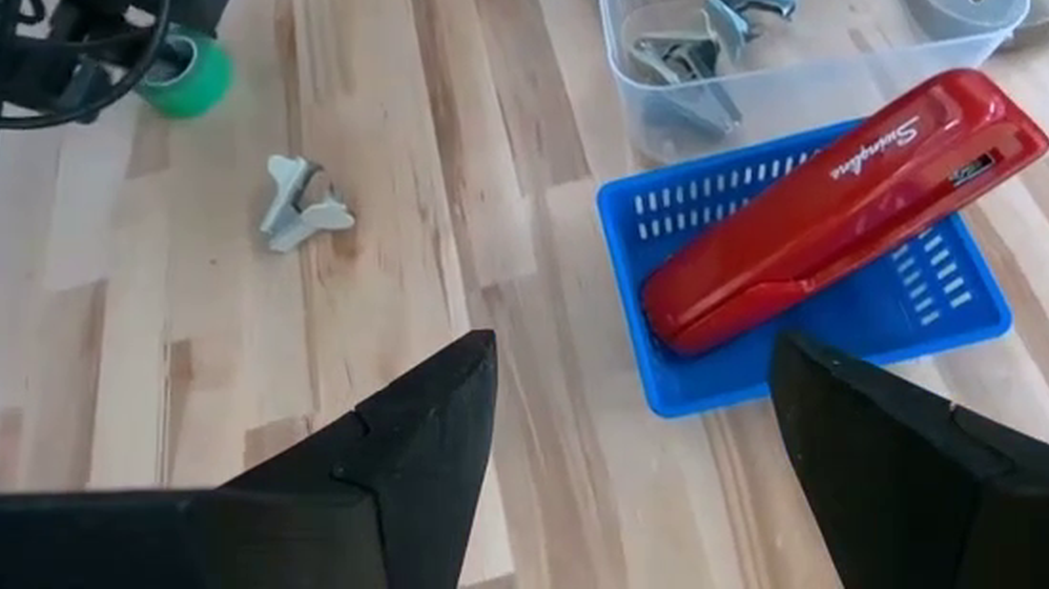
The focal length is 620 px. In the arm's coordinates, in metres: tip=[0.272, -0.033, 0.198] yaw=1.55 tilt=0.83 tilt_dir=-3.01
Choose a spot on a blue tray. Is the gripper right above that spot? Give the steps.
Blue tray: pixel (748, 361)
Spot straight below the gripper: (677, 475)
Error right in the image ≈ 0.038 m
Error up in the image ≈ 0.052 m
Image right, in the arm's axes = (cos(yaw), sin(yaw)) = (cos(1.55), sin(1.55)) = (0.021, 1.000)
Image up, in the arm's axes = (-sin(yaw), cos(yaw)) = (-1.000, 0.021)
Move = error right * image right + error up * image up = 0.038 * (0.021, 1.000) + 0.052 * (-1.000, 0.021) = (-0.051, 0.039) m
New position = tip + move = (0.272, -0.033) + (-0.051, 0.039) = (0.221, 0.006) m
Length of the move = sqrt((-0.051)^2 + 0.039^2) = 0.064 m
Lined up (within 0.02 m)? 0.064 >= 0.02, so no
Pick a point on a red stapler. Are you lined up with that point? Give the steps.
Red stapler: pixel (840, 208)
Spot straight below the gripper: (677, 475)
Error right in the image ≈ 0.067 m
Error up in the image ≈ 0.083 m
Image right, in the arm's axes = (cos(yaw), sin(yaw)) = (cos(1.55), sin(1.55)) = (0.021, 1.000)
Image up, in the arm's axes = (-sin(yaw), cos(yaw)) = (-1.000, 0.021)
Move = error right * image right + error up * image up = 0.067 * (0.021, 1.000) + 0.083 * (-1.000, 0.021) = (-0.082, 0.069) m
New position = tip + move = (0.272, -0.033) + (-0.082, 0.069) = (0.190, 0.036) m
Length of the move = sqrt((-0.082)^2 + 0.069^2) = 0.107 m
Lined up (within 0.02 m)? 0.107 >= 0.02, so no
